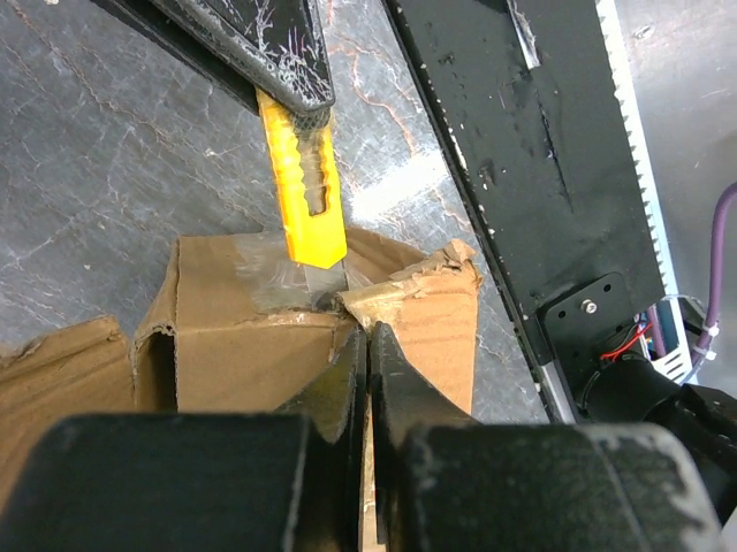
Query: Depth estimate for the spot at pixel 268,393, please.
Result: 14.8 cm
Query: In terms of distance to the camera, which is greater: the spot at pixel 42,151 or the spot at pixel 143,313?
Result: The spot at pixel 143,313
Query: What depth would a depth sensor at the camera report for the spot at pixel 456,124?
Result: 27.9 cm
